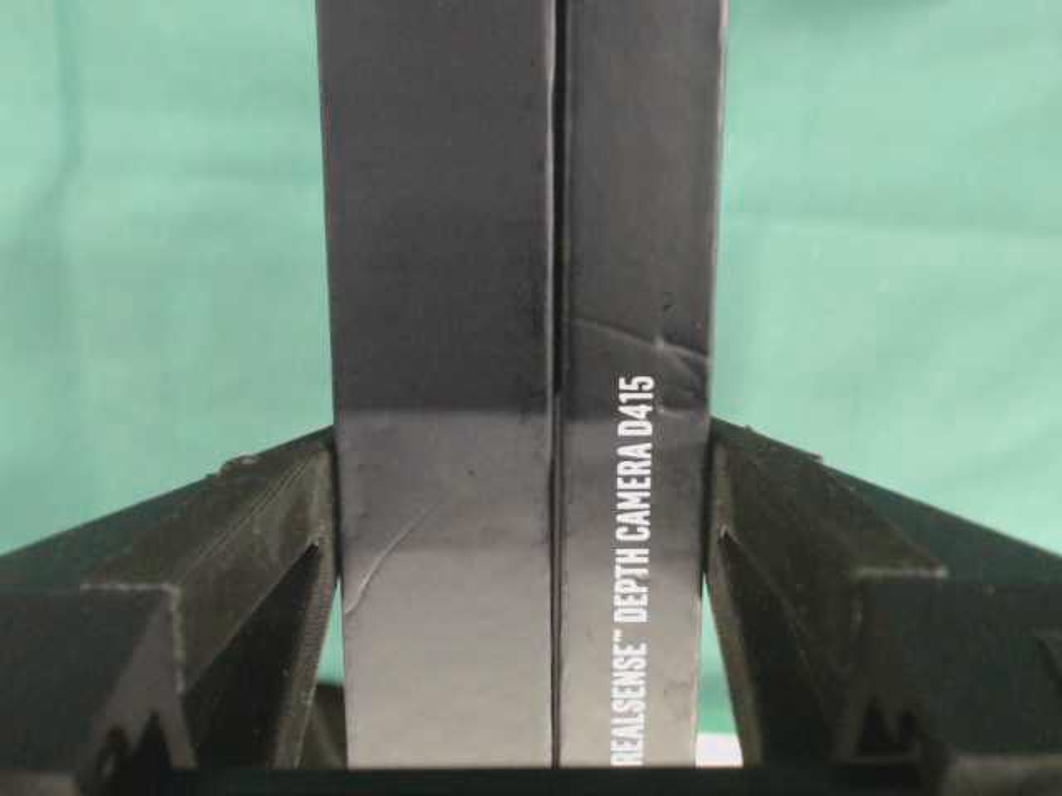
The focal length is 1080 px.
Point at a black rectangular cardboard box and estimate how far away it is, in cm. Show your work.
Location: (437, 90)
Edge pixels: (334, 383), (551, 383)
Size in the image = 551 − 334 = 217 px
Real size ≈ 2.6 cm
Distance = focal length × real size ÷ size in the image = 1080 × 2.6 ÷ 217 = 12.9 cm
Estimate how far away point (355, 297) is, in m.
0.125
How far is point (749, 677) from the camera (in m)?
0.128
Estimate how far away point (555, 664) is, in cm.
14.3
